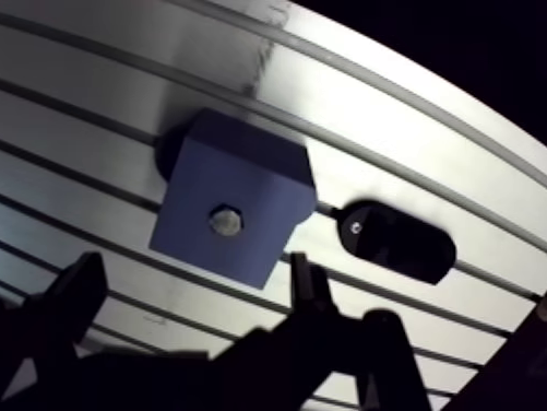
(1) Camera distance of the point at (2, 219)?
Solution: 31.5 cm
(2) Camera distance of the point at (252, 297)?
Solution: 34.9 cm
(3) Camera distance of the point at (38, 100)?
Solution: 27.4 cm
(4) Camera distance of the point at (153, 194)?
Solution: 30.3 cm
